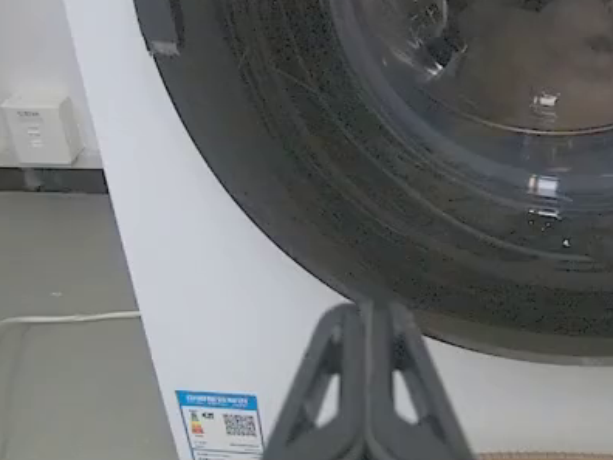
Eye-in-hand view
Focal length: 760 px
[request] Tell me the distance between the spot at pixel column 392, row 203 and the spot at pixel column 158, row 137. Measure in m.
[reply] Just about 0.157 meters.
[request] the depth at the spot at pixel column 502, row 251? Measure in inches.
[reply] That's 18.2 inches.
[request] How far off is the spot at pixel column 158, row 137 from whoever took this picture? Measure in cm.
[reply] Roughly 50.0 centimeters from the viewpoint.
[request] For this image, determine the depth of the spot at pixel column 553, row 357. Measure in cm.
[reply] It's roughly 48.4 centimeters from the lens.
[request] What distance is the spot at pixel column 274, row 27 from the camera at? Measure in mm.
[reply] The spot at pixel column 274, row 27 sits about 430 millimeters away.
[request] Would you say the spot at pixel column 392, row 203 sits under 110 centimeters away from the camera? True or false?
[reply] True
